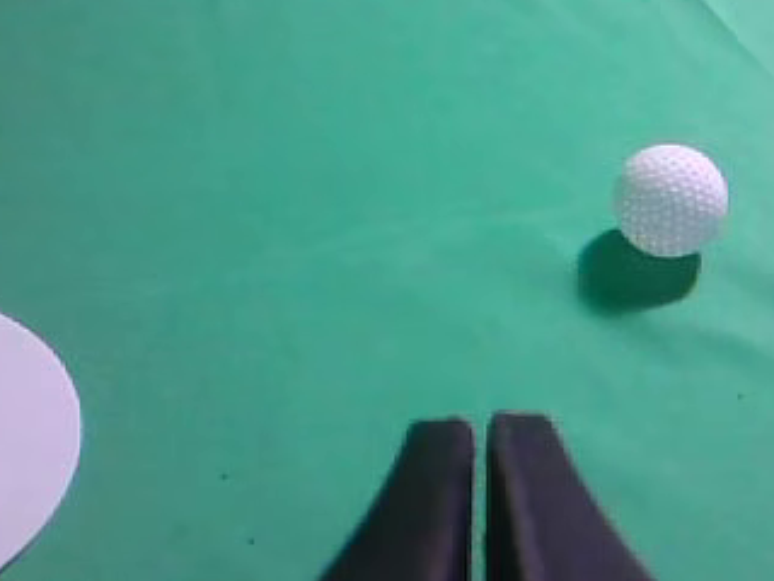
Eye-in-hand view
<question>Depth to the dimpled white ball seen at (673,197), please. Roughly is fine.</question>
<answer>16 inches.</answer>
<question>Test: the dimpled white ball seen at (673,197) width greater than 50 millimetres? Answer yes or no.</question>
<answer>No.</answer>
